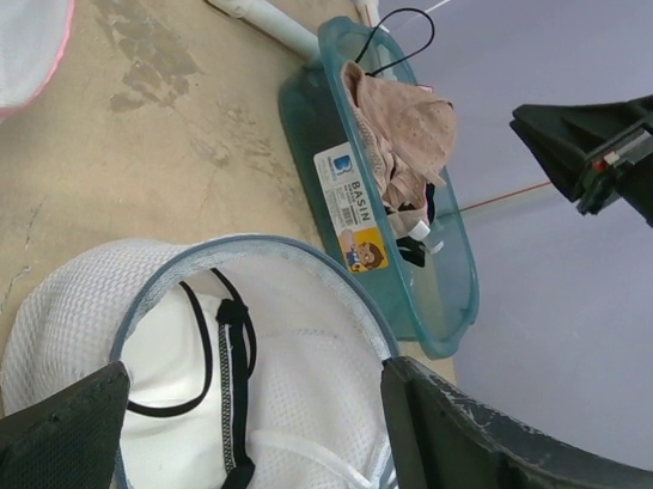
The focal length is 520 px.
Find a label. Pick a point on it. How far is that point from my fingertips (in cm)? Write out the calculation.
Where the fingertips would meet: pixel (262, 368), depth ≈ 14.8 cm
Label: pixel (347, 199), depth ≈ 49.9 cm
Ahead = object depth − fingertip depth = 49.9 − 14.8 = 35.1 cm
Right of the fingertips ≈ 6.3 cm
Down from the fingertips ≈ -10.5 cm
Distance = √(ahead² + right² + down²) = √(35.1² + 6.3² + (-10.5)²) = 37.2 cm
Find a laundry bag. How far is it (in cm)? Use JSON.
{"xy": [276, 306], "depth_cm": 30.5}
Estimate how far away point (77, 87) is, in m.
0.33
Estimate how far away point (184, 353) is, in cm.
29.8
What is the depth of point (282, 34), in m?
0.54
